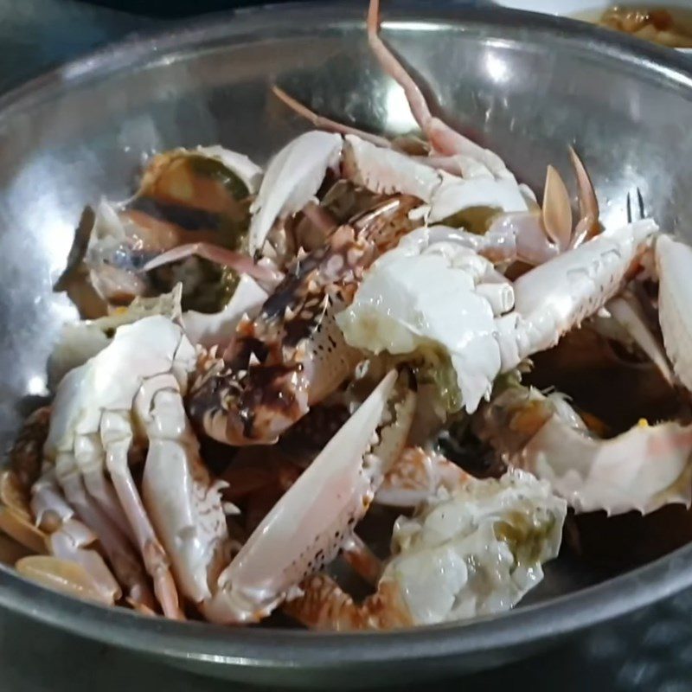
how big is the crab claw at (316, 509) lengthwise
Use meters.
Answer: 0.091 metres
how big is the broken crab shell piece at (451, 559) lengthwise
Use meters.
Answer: 0.087 metres
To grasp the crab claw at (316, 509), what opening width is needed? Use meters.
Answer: 0.023 metres
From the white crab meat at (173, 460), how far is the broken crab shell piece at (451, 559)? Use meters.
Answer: 0.100 metres
